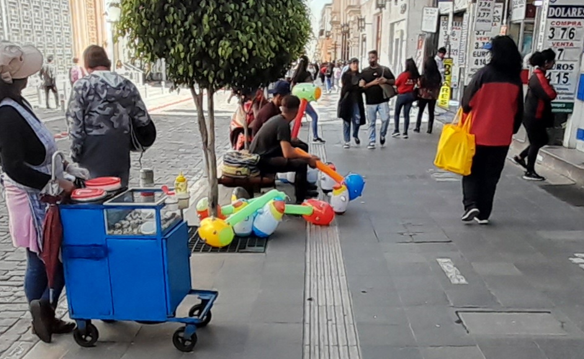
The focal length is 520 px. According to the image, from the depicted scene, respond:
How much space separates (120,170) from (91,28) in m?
24.9

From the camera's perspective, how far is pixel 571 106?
8343 mm

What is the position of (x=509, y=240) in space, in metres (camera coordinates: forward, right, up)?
(5.11, 2.11, -0.59)

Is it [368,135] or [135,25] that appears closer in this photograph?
[135,25]

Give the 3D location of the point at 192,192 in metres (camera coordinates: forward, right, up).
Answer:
(7.19, -1.37, -0.17)

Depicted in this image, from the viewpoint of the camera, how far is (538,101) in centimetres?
706

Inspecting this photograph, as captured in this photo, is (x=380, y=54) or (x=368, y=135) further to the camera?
(x=380, y=54)

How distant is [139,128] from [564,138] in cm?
735

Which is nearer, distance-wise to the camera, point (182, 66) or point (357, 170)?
point (182, 66)

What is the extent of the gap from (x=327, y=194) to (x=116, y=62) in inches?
894

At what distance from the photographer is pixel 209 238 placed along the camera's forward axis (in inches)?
191

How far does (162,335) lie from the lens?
3429 millimetres

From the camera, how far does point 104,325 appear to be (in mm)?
3548

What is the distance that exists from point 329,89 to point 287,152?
24886 millimetres

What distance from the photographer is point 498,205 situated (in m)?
6.27

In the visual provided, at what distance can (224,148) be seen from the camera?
35.9 feet

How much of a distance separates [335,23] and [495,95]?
67.3 metres

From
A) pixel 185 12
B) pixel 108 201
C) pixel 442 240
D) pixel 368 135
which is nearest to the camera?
pixel 108 201

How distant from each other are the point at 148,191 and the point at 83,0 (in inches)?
1004

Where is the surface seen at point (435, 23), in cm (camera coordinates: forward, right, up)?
(1603, 450, 487)

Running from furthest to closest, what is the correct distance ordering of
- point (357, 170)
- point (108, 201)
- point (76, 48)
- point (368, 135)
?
1. point (76, 48)
2. point (368, 135)
3. point (357, 170)
4. point (108, 201)

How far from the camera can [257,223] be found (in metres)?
5.10

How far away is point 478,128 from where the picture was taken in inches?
206
